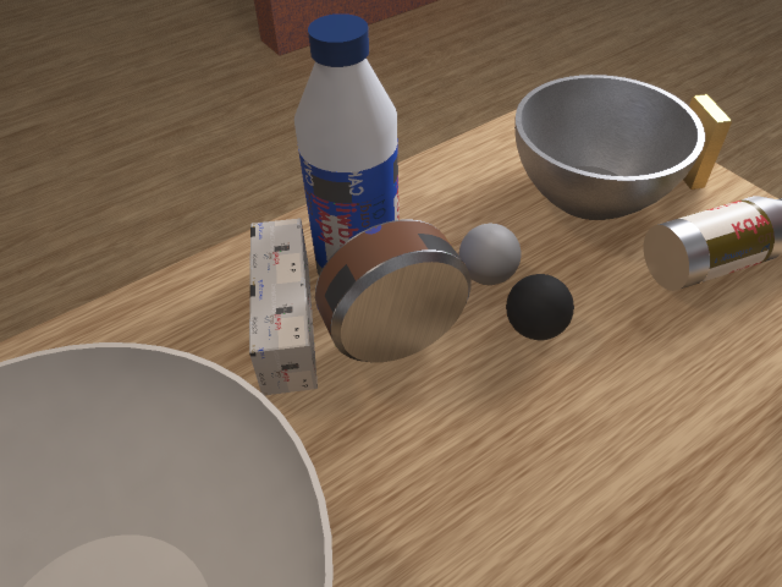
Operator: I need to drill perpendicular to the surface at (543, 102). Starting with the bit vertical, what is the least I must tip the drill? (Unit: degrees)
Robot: 81
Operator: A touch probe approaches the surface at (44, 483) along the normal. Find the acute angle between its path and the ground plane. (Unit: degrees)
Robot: 41
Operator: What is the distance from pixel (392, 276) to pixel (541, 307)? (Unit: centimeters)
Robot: 9.5
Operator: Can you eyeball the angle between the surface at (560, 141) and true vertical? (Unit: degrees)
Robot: 36
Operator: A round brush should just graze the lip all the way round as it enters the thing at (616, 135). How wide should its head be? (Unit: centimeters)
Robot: 11.7
